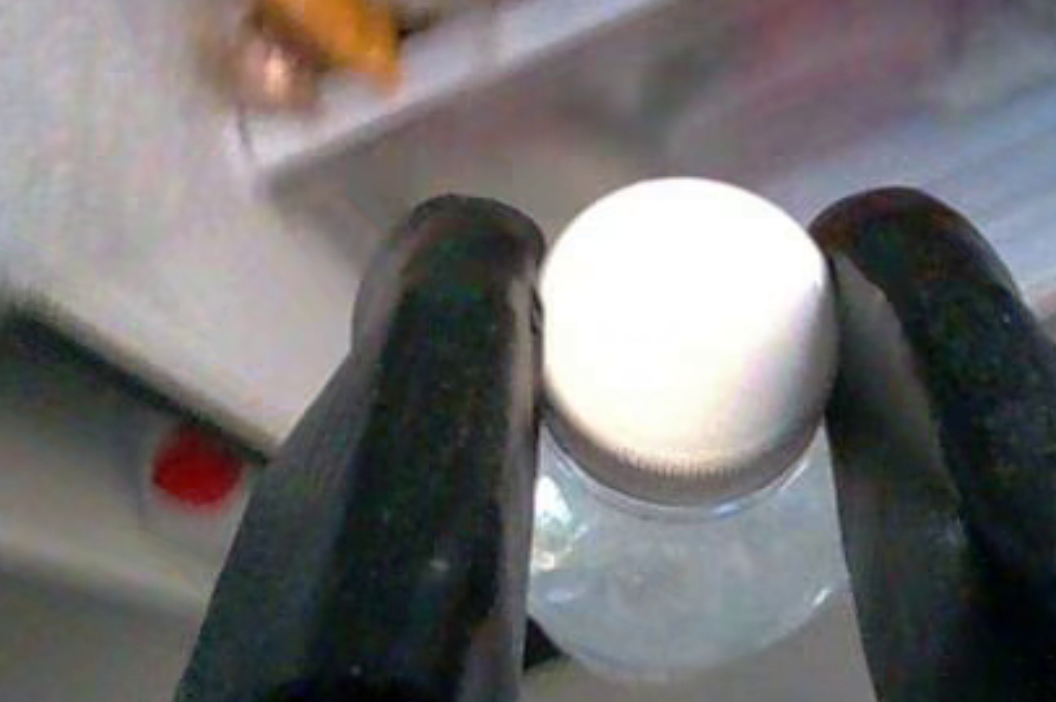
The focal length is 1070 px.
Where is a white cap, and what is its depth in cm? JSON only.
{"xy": [690, 334], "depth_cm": 8.8}
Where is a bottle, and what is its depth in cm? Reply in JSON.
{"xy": [680, 588], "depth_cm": 11.8}
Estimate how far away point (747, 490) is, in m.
0.088
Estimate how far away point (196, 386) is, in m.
0.399
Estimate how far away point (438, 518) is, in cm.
6.0
